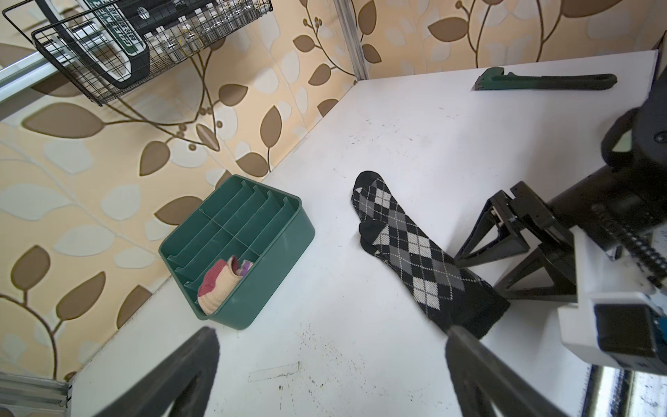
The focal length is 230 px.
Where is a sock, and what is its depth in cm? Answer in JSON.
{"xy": [455, 297], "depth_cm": 30.0}
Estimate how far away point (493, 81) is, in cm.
52.1
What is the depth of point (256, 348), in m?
0.371
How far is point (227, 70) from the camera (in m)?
0.596
